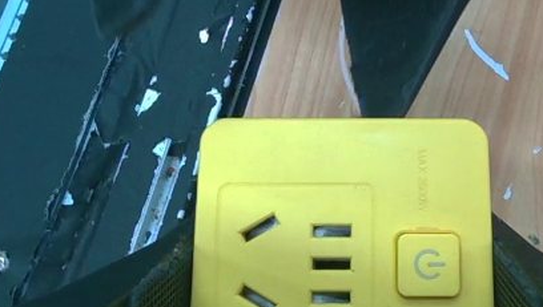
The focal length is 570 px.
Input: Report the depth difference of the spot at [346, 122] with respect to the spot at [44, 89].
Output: -201 millimeters
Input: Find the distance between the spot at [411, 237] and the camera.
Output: 106 millimeters
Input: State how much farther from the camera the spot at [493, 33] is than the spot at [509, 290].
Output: 185 millimeters
